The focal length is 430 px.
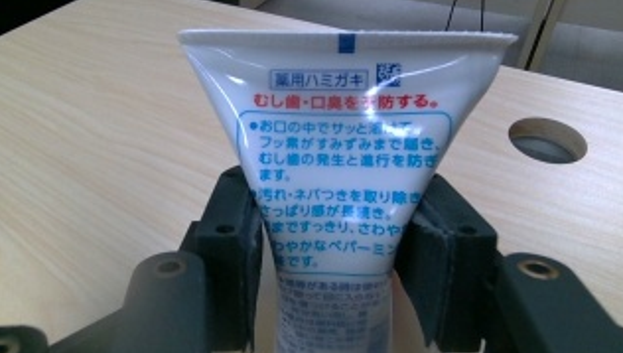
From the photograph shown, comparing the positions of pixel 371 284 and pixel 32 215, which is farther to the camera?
pixel 32 215

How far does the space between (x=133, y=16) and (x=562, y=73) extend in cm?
135.5

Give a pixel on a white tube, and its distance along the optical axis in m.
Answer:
[344,162], 0.082 m

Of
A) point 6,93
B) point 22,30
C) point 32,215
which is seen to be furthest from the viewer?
point 22,30

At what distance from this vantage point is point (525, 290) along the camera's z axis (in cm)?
6.4

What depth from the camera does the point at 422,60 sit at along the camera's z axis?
0.08 meters

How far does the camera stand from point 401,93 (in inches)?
3.14

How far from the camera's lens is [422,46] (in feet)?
0.26

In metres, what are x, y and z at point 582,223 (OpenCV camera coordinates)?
(0.157, 0.027, 0.257)

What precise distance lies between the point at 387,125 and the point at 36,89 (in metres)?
0.41

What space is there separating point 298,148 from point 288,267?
2.4 centimetres

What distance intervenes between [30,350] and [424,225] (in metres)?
0.07

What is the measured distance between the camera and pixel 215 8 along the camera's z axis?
488 mm

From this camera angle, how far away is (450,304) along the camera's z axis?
0.08m

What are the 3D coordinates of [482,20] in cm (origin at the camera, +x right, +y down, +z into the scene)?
(53.1, -48.7, 135.5)

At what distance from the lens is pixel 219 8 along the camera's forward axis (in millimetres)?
487

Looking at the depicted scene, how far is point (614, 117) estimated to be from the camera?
0.32 meters

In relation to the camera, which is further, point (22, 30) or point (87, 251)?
point (22, 30)
